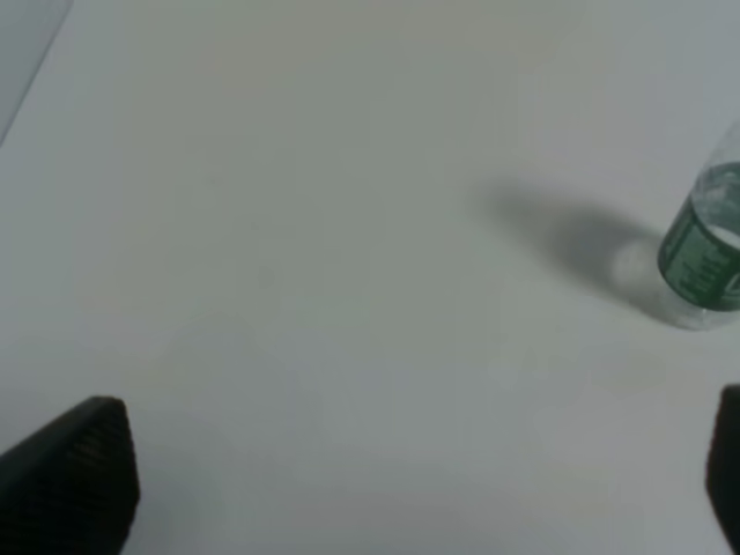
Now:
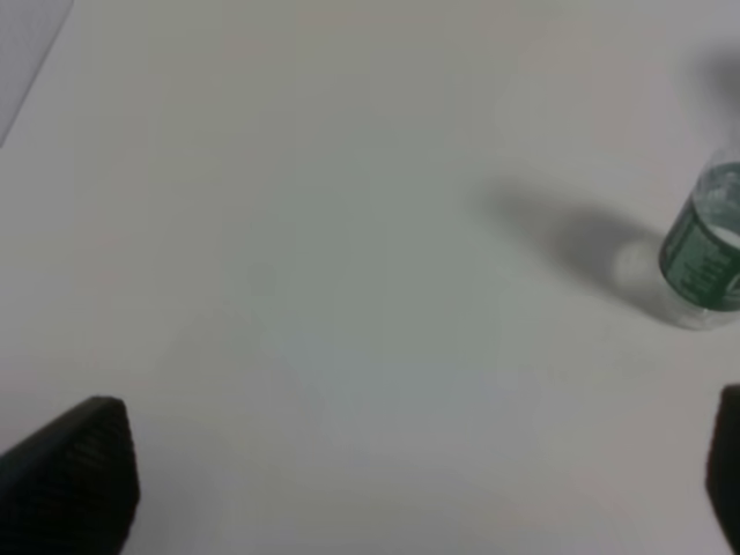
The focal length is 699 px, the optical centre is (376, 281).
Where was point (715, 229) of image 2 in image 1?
[713, 229]
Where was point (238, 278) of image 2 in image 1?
[238, 278]
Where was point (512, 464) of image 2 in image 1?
[511, 464]
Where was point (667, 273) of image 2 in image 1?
[666, 273]
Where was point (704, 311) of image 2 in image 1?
[703, 311]
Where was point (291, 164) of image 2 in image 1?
[291, 165]
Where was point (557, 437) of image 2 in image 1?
[556, 437]
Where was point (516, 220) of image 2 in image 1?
[515, 221]
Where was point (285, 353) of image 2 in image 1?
[284, 353]
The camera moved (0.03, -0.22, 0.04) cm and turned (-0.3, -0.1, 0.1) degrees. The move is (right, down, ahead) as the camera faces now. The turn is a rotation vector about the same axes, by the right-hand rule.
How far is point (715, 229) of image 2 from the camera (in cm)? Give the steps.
Same point in image 1: (713, 229)
Lens distortion: small
With the camera's turn undone = (713, 229) rotated by (0.3, 0.1, -0.1) degrees = (715, 225)
Parallax in y = 225 - 229 = -4 px, too small to triangulate
Estimated depth ≈ 33.0 cm
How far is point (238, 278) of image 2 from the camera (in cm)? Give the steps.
Same point in image 1: (238, 278)
Lens distortion: small
With the camera's turn undone = (238, 278) rotated by (0.3, 0.1, -0.1) degrees = (239, 275)
Parallax in y = 275 - 278 = -3 px, too small to triangulate
Estimated depth ≈ 42.0 cm
